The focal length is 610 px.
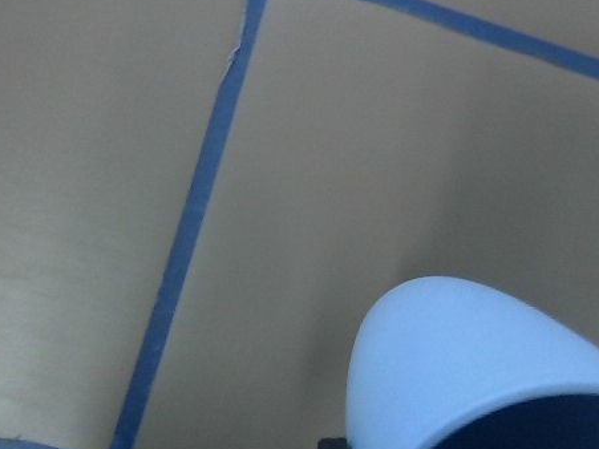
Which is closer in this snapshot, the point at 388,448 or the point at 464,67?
the point at 388,448

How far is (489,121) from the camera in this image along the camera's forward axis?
297mm

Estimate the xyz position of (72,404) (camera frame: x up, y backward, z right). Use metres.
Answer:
(-0.079, -0.269, -0.100)

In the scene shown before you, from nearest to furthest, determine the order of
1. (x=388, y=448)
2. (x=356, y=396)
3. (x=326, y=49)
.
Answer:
(x=388, y=448) < (x=356, y=396) < (x=326, y=49)

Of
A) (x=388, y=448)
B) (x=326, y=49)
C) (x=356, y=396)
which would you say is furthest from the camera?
(x=326, y=49)

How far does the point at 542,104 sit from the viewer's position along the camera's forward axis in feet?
0.985

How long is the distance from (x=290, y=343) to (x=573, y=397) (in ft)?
0.443

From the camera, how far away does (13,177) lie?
0.891 ft

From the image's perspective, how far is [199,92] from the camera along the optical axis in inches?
11.11

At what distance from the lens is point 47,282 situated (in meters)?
0.271

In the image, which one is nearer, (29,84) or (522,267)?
(29,84)

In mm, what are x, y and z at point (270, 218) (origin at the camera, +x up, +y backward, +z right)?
(3, -283, -13)

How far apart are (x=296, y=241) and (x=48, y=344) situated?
11.9 cm

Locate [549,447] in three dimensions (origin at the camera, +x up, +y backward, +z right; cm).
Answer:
(-6.7, -18.0, 7.5)

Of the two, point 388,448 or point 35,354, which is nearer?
point 388,448

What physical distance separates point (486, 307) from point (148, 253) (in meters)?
0.160

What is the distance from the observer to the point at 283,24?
0.945 ft

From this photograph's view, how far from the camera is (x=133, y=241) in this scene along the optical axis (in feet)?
0.904

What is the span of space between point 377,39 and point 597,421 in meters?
0.196

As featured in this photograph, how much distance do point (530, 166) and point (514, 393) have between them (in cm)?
19.6

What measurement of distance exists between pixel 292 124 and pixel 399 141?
51 mm

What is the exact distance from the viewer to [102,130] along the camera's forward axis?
0.277 m

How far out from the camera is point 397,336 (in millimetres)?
169
